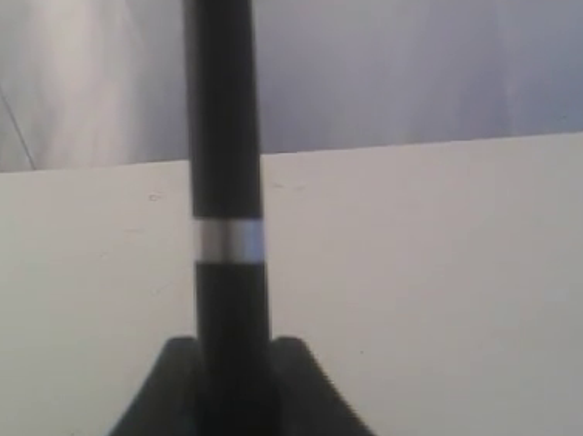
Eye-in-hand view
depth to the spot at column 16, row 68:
62.0 centimetres
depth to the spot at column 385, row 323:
36.4 centimetres
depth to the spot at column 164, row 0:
53.4 centimetres
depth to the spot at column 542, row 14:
48.7 centimetres
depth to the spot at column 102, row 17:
55.8 centimetres
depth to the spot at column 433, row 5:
49.9 centimetres
